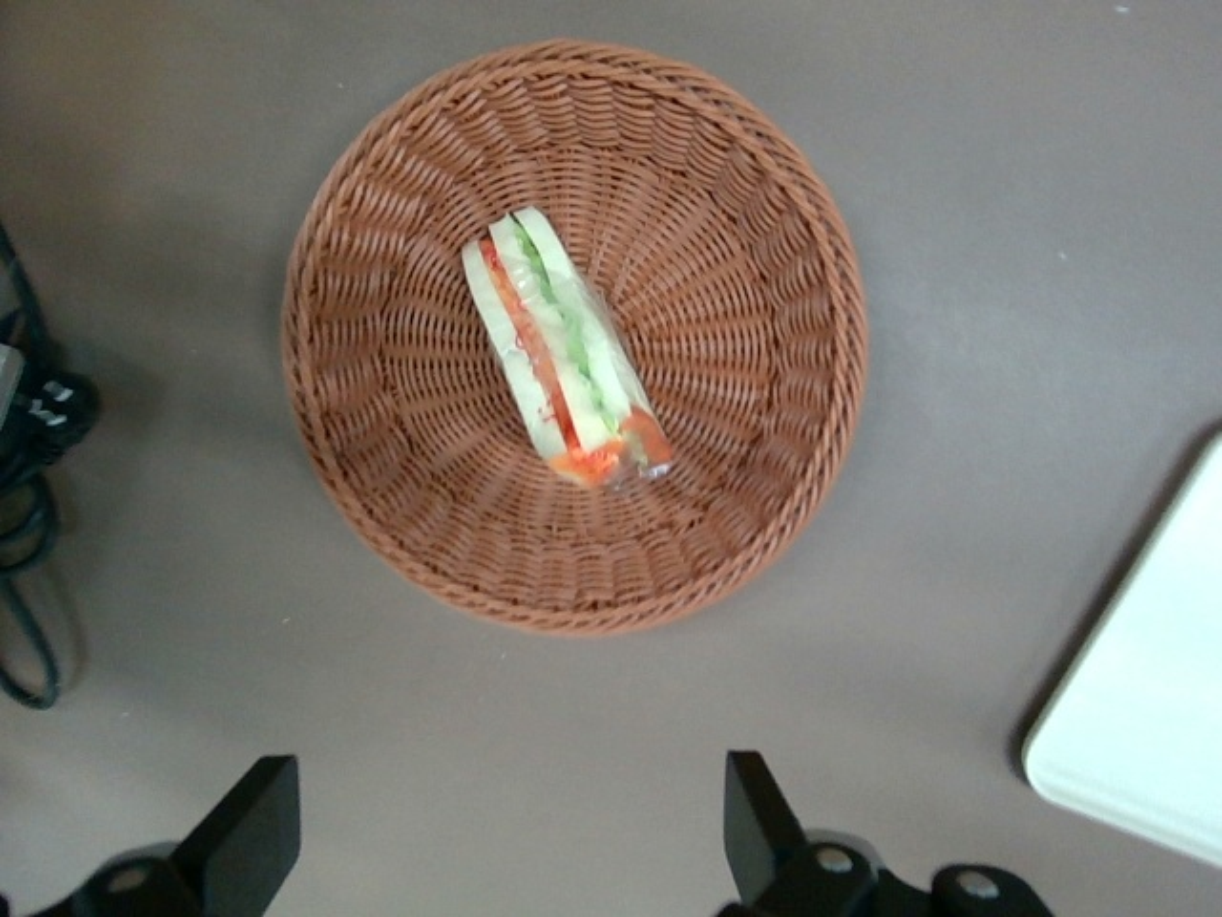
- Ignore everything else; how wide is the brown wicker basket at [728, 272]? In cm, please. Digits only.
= 28.7
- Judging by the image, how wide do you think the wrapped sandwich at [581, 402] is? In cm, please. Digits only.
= 5.1
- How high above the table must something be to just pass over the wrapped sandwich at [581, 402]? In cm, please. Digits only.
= 13.2
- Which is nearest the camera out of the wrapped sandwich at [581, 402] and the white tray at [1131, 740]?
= wrapped sandwich
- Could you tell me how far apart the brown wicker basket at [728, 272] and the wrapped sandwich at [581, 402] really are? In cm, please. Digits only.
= 13.8
